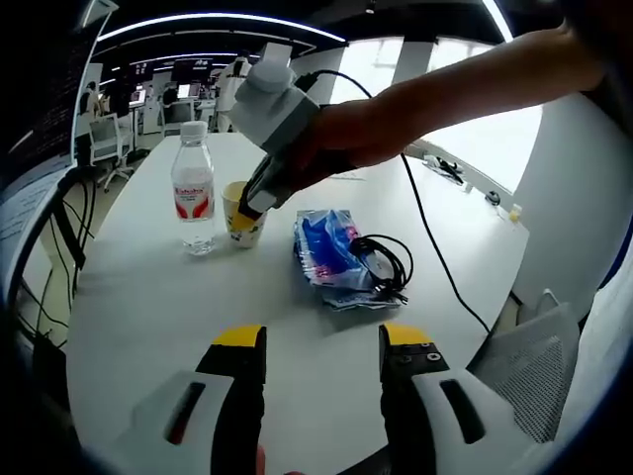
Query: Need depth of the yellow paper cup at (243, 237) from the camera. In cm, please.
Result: 27.9
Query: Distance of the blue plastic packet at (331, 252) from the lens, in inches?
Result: 11.2
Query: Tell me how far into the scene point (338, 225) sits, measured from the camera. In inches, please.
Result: 13.5
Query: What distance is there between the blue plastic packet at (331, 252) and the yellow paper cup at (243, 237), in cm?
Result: 12.5
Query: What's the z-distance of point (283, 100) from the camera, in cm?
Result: 14.6
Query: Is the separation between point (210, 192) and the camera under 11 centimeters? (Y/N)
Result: N.
